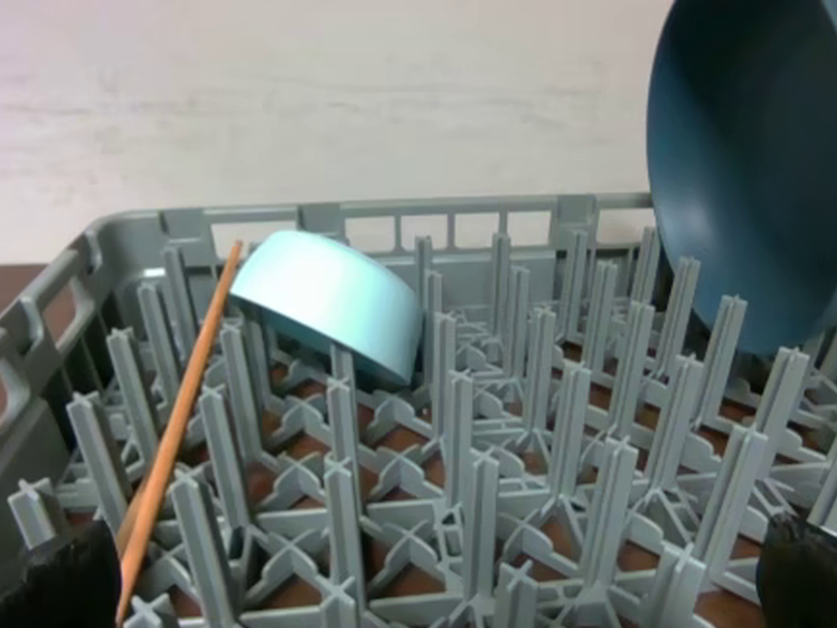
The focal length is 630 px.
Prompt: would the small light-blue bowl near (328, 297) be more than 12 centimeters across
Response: no

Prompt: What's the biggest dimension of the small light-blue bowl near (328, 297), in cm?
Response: approx. 9.9 centimeters

